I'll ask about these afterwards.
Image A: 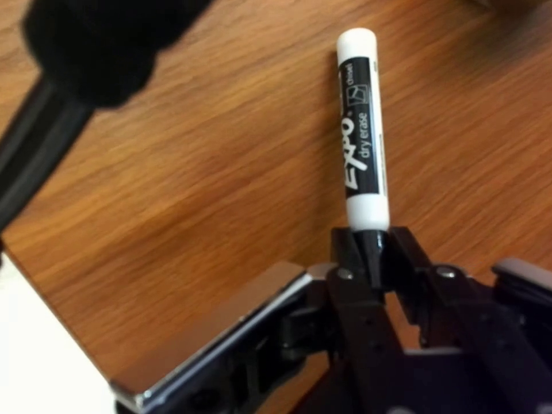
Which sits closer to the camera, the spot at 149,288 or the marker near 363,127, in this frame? marker near 363,127
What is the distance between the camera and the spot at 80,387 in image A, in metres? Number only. 0.198
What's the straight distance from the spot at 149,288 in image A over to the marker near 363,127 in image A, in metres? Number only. 0.119
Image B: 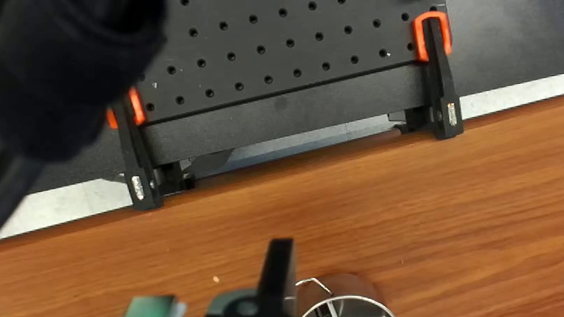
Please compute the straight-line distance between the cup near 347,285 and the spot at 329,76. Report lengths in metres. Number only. 0.178
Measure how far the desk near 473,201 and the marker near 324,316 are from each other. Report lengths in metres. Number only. 0.172
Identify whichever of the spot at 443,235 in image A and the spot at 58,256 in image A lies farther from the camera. spot at 443,235 in image A
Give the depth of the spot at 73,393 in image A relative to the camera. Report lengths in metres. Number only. 0.198
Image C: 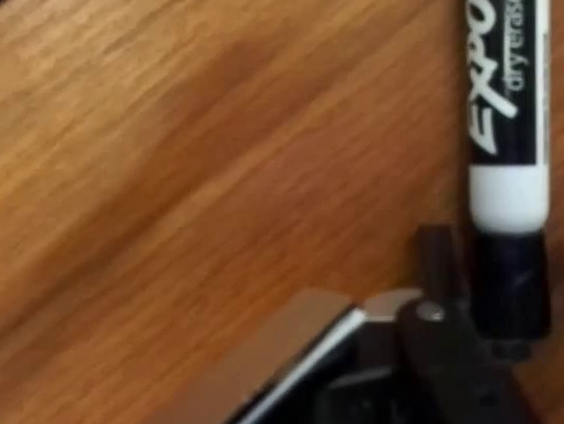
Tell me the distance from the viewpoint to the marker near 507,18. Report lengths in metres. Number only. 0.151
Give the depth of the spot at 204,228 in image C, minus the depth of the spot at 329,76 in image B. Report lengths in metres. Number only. -0.276
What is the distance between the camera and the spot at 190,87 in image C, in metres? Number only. 0.165
